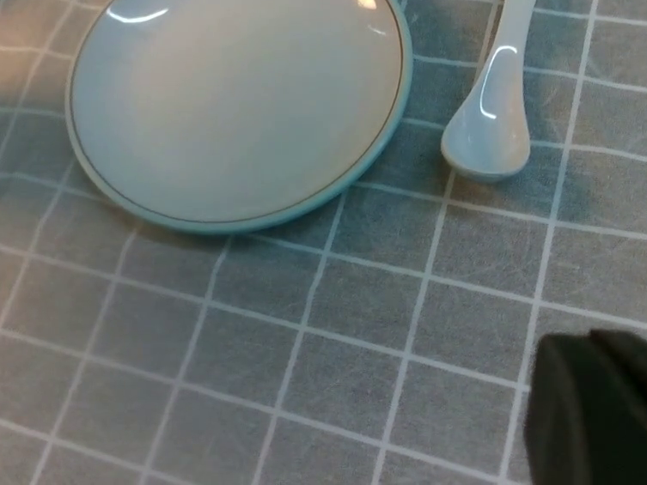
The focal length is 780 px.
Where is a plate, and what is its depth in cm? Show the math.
Pixel: (236, 82)
Opposite edges: (73, 148), (405, 20)
Size in pixels = √((405 - 73)² + (148 - 20)²) = 356 px
Physical size ≈ 18.3 cm
Distance = focal length × physical size / size in pixels = 780 × 18.3 / 356 = 40.1 cm
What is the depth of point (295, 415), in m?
0.34
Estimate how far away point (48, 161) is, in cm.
42.1
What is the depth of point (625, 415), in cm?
8.2
